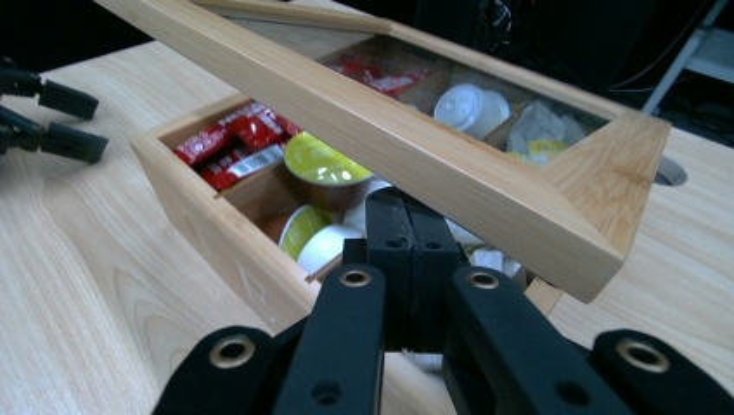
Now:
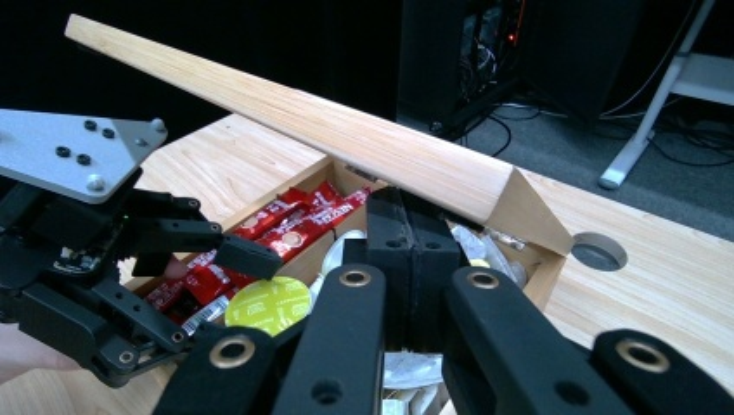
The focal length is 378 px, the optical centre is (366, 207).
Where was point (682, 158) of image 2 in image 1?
hidden
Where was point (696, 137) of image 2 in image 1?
[699, 119]
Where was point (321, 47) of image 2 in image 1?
out of view
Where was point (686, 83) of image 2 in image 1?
[701, 60]
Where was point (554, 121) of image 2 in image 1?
hidden
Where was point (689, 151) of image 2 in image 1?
[691, 131]
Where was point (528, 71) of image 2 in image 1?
[542, 35]
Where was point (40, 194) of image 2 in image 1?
out of view
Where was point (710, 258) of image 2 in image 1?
out of view
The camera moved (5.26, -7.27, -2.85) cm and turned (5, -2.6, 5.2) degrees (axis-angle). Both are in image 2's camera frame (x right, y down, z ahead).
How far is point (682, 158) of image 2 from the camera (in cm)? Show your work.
Same point in image 1: hidden, so can't triangulate
Estimated depth ≈ 148.9 cm
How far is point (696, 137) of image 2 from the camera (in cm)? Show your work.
Same point in image 1: (699, 119)
Lens distortion: small
With the camera's turn undone = (699, 119) rotated by (-5, 2.6, -5.2) degrees = (715, 119)
Shift in x = 715 - 696 = 19 px
Pixels from centre = 715 - 366 = 349 px
Depth = (focal length * move right - pixels from centre * move ahead) / shift = (378 * 5.26 - 349 * (-2.85)) / 19 = (1988.28 - (-994.65)) / 19 = 2982.93 / 19 = 157.0 cm
